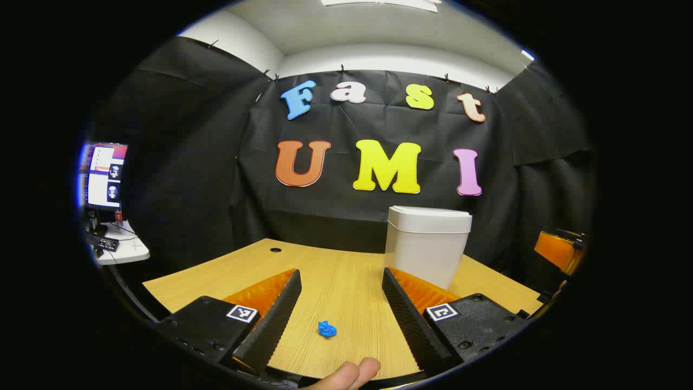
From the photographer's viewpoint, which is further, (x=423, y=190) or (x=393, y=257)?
(x=423, y=190)

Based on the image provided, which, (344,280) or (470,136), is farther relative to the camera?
(470,136)

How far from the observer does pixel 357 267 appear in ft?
1.949

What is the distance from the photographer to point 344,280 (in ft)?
1.603

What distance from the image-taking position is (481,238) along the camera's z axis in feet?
2.344

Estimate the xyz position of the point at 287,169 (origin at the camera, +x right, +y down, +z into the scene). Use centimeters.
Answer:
(-29.8, -17.8, 85.0)

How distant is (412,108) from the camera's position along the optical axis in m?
0.836

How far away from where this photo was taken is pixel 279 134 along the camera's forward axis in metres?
0.864

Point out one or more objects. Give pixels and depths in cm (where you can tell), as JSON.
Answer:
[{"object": "wooden desk", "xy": [336, 270], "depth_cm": 56.2}, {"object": "dark keyboard", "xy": [102, 242]}, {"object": "black cloth wall", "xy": [189, 179]}, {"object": "white side table", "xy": [121, 251]}, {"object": "monitor", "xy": [104, 176]}]

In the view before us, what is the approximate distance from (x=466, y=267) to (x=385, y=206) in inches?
19.65

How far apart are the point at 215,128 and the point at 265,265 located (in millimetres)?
833

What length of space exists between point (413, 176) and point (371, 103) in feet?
1.782

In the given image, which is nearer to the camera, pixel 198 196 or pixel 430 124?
pixel 198 196

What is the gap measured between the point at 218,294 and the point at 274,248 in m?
0.436

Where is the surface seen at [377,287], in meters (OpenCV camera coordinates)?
(0.096, 0.294, 0.444)

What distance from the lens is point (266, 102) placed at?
864 mm

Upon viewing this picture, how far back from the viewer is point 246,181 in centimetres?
85.0

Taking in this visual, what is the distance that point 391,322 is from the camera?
27.5cm
